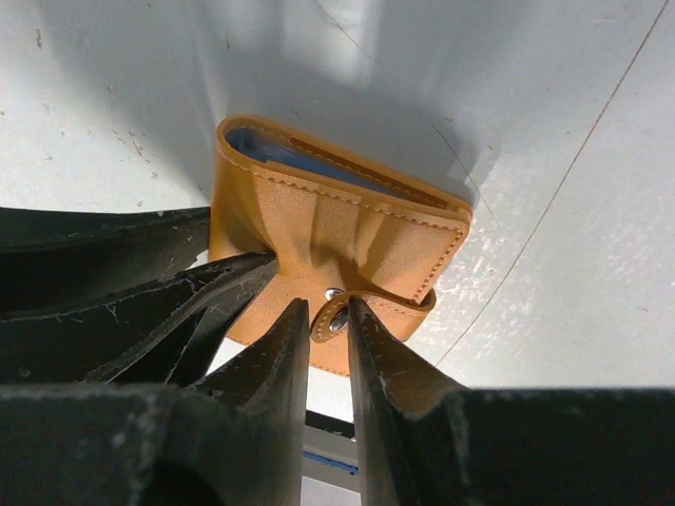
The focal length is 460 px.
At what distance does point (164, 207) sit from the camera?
0.557 ft

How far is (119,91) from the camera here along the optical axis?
0.134 metres

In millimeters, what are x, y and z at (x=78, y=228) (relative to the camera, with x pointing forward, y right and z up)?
(110, -64, 6)

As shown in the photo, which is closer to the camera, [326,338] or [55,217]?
[55,217]

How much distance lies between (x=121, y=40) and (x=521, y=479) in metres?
0.135

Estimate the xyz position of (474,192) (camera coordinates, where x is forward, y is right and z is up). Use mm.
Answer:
(130, 39, 17)

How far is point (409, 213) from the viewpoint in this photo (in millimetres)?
121

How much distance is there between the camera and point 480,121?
0.114 m

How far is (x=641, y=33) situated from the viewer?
9.1 cm

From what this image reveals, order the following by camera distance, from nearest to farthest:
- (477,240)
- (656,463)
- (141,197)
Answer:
(656,463) → (477,240) → (141,197)

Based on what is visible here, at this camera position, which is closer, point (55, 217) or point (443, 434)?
point (443, 434)

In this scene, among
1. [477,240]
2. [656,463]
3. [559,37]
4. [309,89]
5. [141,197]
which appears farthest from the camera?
[141,197]

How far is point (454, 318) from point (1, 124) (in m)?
0.180

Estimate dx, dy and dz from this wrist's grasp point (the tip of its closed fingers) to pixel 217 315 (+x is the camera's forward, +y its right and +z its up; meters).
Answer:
(-0.011, -0.033, -0.001)

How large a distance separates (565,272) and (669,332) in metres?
0.046

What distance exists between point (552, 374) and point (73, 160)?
207 mm

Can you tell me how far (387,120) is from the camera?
0.393 feet

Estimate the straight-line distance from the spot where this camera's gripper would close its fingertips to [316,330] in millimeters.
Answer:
24

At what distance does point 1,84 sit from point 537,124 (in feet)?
0.530

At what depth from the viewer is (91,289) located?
0.116m

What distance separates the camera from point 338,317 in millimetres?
163

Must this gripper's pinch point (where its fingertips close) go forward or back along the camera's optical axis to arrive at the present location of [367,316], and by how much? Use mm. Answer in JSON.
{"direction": "back", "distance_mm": 24}

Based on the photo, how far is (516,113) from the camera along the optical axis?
11.0 centimetres

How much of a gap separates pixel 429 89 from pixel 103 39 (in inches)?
3.48

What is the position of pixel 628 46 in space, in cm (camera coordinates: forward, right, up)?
(9.3, 6.0, 4.2)

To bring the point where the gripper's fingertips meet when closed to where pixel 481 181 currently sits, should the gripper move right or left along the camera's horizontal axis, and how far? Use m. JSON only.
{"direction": "right", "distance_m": 0.043}

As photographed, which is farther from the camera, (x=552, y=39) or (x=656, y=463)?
(x=552, y=39)
